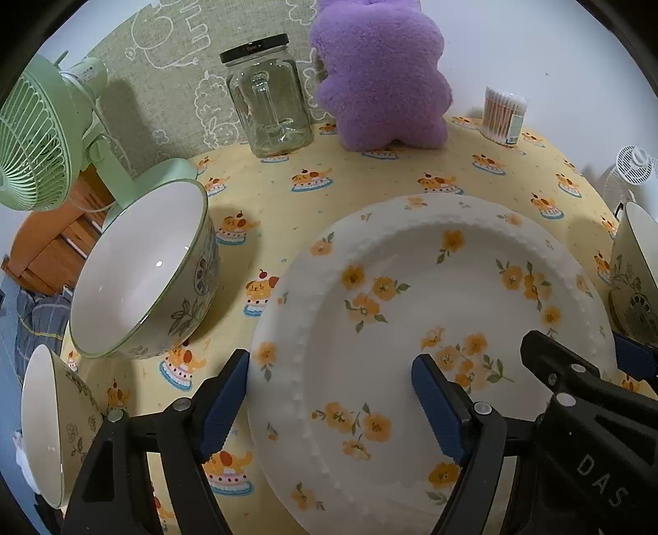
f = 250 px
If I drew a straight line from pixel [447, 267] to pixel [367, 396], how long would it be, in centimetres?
Around 8.6 centimetres.
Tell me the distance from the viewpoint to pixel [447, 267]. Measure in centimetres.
13.9 centimetres.
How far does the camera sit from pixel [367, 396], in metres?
0.115 metres.
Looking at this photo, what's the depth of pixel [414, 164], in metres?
Pixel [414, 164] sits about 0.214 metres away.
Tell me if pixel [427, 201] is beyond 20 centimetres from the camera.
No
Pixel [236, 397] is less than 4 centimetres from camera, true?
No
